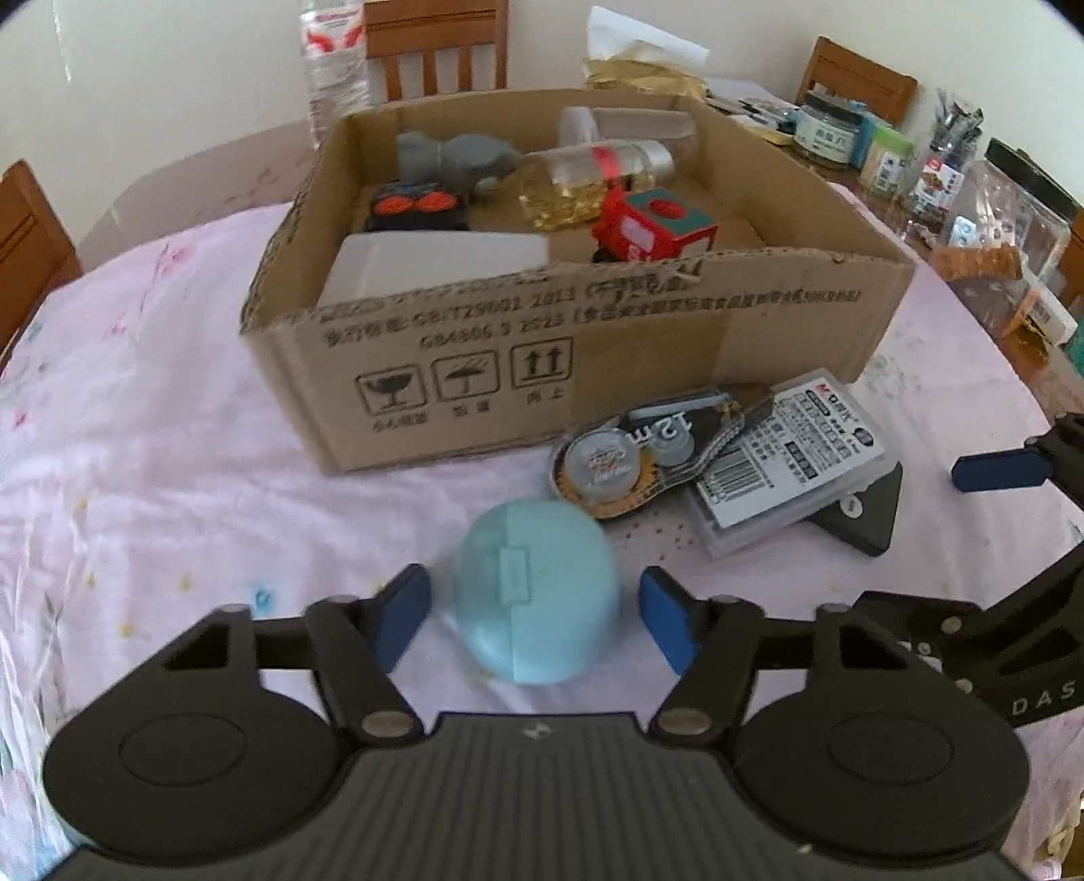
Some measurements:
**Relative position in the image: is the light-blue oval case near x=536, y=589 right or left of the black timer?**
left

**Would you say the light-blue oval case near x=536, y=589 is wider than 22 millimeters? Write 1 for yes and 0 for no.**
1

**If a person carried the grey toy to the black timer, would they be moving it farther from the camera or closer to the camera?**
closer

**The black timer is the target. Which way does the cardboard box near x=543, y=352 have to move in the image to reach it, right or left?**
right

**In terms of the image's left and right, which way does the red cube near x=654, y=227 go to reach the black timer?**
right

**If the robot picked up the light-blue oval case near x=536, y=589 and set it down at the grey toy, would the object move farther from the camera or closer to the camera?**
farther

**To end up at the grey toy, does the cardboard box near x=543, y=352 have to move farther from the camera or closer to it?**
farther

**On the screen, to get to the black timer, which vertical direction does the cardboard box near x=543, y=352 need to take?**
down

